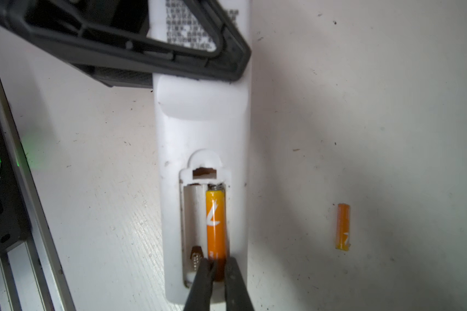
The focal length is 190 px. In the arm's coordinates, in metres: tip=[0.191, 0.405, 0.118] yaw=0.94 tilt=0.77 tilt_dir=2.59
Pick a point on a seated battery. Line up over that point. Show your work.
Seated battery: at (215, 227)
Going straight down, the gripper lands at: (223, 243)
Gap right in the picture ≈ 0.001 m
Gap up in the picture ≈ 0.018 m
Picture right, in the arm's axes = (cos(yaw), sin(yaw)) = (cos(0.94), sin(0.94)) = (0.590, 0.808)
Picture up, in the arm's axes = (-sin(yaw), cos(yaw)) = (-0.808, 0.590)
Move = gap right × picture right + gap up × picture up = 0.001 × (0.590, 0.808) + 0.018 × (-0.808, 0.590) = (-0.014, 0.011) m
Goal = tip + move = (0.191, 0.405) + (-0.014, 0.011) = (0.177, 0.416) m
Length of the move = √((-0.014)² + 0.011²) = 0.018 m
Already lined up (within 0.02 m)? 0.018 < 0.02, so yes
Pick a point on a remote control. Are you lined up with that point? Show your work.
Remote control: at (200, 119)
Going straight down, the gripper lands at: (223, 243)
Gap right in the picture ≈ -0.005 m
Gap up in the picture ≈ 0.064 m
Picture right, in the arm's axes = (cos(yaw), sin(yaw)) = (cos(0.94), sin(0.94)) = (0.590, 0.808)
Picture up, in the arm's axes = (-sin(yaw), cos(yaw)) = (-0.808, 0.590)
Move = gap right × picture right + gap up × picture up = -0.005 × (0.590, 0.808) + 0.064 × (-0.808, 0.590) = (-0.055, 0.034) m
Goal = tip + move = (0.191, 0.405) + (-0.055, 0.034) = (0.136, 0.439) m
Length of the move = √((-0.055)² + 0.034²) = 0.065 m
Lined up (within 0.02 m)? 0.065 ≥ 0.02, so no
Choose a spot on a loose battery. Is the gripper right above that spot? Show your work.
Loose battery: at (343, 227)
Going straight down, the gripper lands at: (223, 243)
Gap right in the picture ≈ 0.121 m
Gap up in the picture ≈ 0.014 m
Picture right, in the arm's axes = (cos(yaw), sin(yaw)) = (cos(0.94), sin(0.94)) = (0.590, 0.808)
Picture up, in the arm's axes = (-sin(yaw), cos(yaw)) = (-0.808, 0.590)
Move = gap right × picture right + gap up × picture up = 0.121 × (0.590, 0.808) + 0.014 × (-0.808, 0.590) = (0.060, 0.106) m
Goal = tip + move = (0.191, 0.405) + (0.060, 0.106) = (0.251, 0.511) m
Length of the move = √(0.060² + 0.106²) = 0.122 m
Lined up (within 0.02 m)? 0.122 ≥ 0.02, so no
